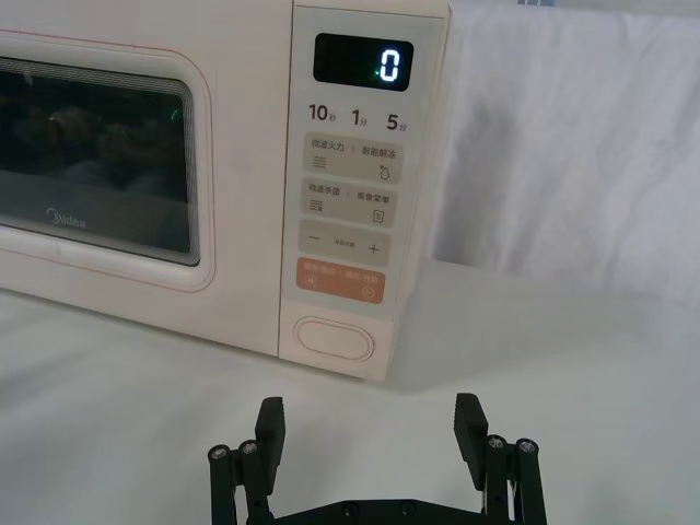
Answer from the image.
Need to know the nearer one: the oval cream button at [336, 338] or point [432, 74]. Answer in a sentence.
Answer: In this photo, of the oval cream button at [336, 338] and point [432, 74], the one closer to the camera is point [432, 74].
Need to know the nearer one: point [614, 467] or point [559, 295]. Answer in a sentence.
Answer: In this photo, of point [614, 467] and point [559, 295], the one closer to the camera is point [614, 467].
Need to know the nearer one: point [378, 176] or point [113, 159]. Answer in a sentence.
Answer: In this photo, of point [378, 176] and point [113, 159], the one closer to the camera is point [378, 176].
